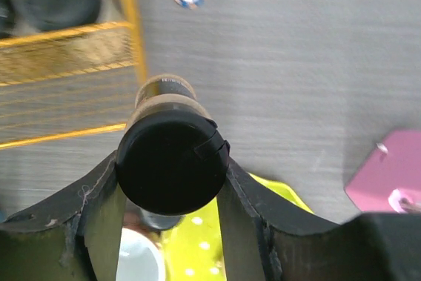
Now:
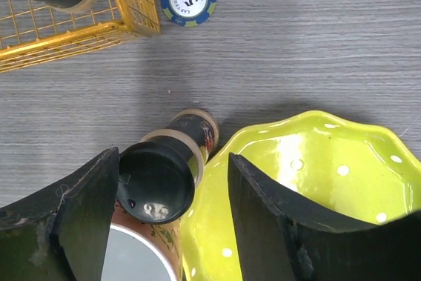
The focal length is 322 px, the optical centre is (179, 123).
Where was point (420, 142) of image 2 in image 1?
[309, 195]
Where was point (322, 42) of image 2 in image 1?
[249, 132]
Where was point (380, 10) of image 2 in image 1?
[280, 115]
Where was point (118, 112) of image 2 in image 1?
hidden
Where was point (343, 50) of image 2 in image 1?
[261, 137]
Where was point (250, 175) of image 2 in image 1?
on the gripper
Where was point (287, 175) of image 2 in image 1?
hidden
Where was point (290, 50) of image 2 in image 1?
[230, 135]
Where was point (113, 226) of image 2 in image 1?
[129, 230]
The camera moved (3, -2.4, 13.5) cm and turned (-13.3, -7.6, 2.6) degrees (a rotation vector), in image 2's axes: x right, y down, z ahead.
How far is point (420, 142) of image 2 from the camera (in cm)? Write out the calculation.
Same point in image 1: (309, 195)
Lens distortion: small
With the camera's turn undone = (309, 195) rotated by (13.3, 7.6, -2.6) degrees = (360, 114)
Parallax in x = 360 − 420 = -60 px
Pixels from centre = 360 − 179 = 181 px
Depth = (focal length × move right − pixels from centre × move ahead) / parallax = (322 × 3 − 181 × 13.5) / (-60) = (966 − 2443.5) / (-60) = -1477.5 / (-60) = 24.6 cm
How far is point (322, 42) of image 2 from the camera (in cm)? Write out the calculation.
Same point in image 1: (249, 132)
Lens distortion: small
With the camera's turn undone = (249, 132) rotated by (13.3, 7.6, -2.6) degrees = (296, 51)
Parallax in x = 296 − 322 = -26 px
Pixels from centre = 296 − 179 = 117 px
Depth = (focal length × move right − pixels from centre × move ahead) / parallax = (322 × 3 − 117 × 13.5) / (-26) = (966 − 1579.5) / (-26) = -613.5 / (-26) = 23.6 cm
